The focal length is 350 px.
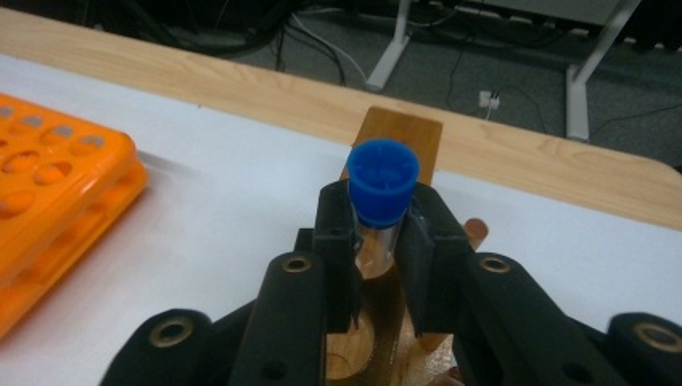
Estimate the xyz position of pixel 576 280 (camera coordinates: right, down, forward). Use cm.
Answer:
(14.0, 5.2, 20.5)

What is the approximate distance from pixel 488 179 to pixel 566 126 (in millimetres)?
1231

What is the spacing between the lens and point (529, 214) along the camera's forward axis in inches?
9.21

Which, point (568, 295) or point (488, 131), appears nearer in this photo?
point (568, 295)

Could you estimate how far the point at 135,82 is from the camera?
345 millimetres

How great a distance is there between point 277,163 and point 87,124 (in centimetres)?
11.6

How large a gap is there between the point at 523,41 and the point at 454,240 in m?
1.930

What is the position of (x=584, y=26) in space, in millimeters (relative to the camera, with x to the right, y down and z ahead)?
(1158, -786, 1642)

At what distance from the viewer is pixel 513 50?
1593mm

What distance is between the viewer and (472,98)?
136.0cm

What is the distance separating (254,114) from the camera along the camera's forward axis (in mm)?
320

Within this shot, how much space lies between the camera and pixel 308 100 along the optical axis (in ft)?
1.104

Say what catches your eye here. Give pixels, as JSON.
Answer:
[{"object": "blue-capped tube", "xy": [383, 188]}]

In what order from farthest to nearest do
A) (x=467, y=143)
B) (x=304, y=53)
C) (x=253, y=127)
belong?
(x=304, y=53) > (x=467, y=143) > (x=253, y=127)

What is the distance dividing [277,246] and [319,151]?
3.34 inches

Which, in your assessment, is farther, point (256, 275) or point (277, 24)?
point (277, 24)

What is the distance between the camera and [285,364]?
45 mm

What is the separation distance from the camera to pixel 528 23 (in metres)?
1.749
